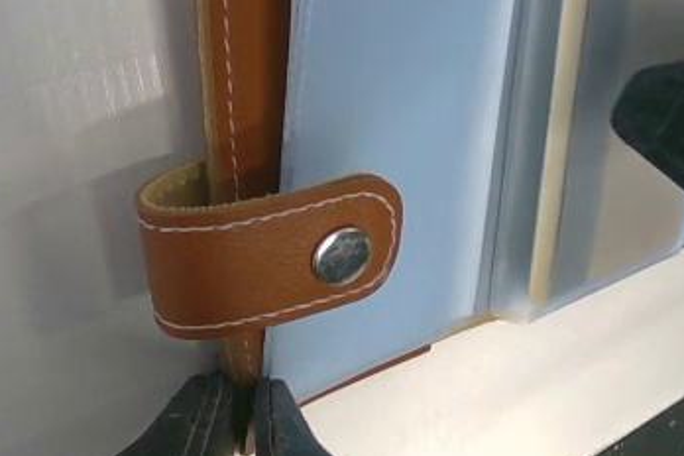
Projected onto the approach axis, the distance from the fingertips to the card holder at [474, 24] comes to 39 mm.
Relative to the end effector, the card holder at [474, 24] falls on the right.
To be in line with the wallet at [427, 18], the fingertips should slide 29 mm right.
